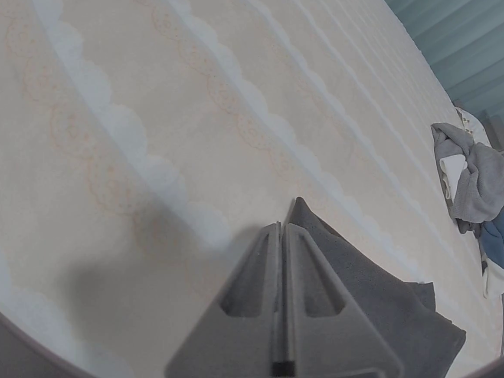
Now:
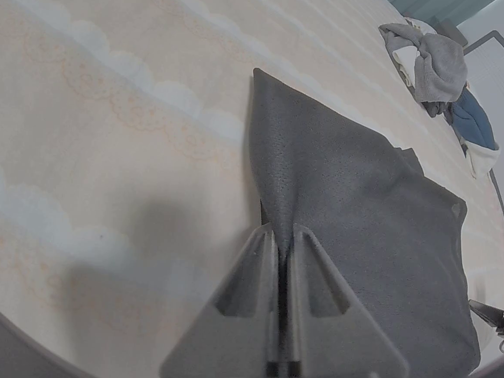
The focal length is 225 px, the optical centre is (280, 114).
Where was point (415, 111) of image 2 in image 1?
[447, 229]
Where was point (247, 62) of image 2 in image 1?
[293, 183]
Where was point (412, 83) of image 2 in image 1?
[452, 197]
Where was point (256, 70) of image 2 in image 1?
[298, 200]
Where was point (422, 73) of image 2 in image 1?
[465, 190]
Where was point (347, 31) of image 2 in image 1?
[401, 135]
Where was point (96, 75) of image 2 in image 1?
[124, 184]
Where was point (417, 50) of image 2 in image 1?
[465, 161]
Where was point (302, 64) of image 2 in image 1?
[349, 184]
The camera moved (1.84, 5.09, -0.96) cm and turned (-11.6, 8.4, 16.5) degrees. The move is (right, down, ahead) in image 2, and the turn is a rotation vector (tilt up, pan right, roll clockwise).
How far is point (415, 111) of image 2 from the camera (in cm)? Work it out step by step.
Same point in image 1: (447, 229)
Lens distortion: too large to triangulate
Depth ≈ 36.1 cm
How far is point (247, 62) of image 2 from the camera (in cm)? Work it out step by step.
Same point in image 1: (293, 183)
Lens distortion: small
Corrected for the turn = (293, 183) rotated by (11.6, -8.4, -16.5) degrees = (272, 134)
Parallax in y = 134 - 62 = 72 px
Pixels from centre = 134 - 114 = 20 px
Depth = (focal length * move down - pixels from centre * move ahead) / parallax = (225 * 5.09 - 20 * (-0.96)) / 72 = (1145.25 - (-19.2)) / 72 = 1164.45 / 72 = 16.2 cm
